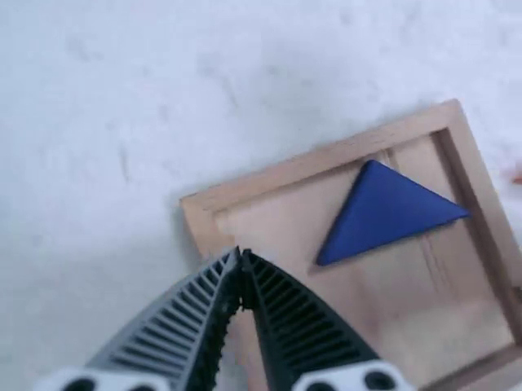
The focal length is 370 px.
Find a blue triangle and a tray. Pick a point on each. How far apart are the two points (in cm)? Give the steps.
Blue triangle: pixel (383, 212), depth: about 15.0 cm
Tray: pixel (327, 155), depth: about 15.0 cm
Offset across the image: about 3.2 cm
Depth offset = 15.0 - 15.0 = 0.0 cm
Total distance = sqrt(offset across the image^2 + depth offset^2) = sqrt(3.2^2 + 0.0^2) = 3.2 cm
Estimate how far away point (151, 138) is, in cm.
14.8
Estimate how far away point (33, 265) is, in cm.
13.9
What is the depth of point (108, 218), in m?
0.144
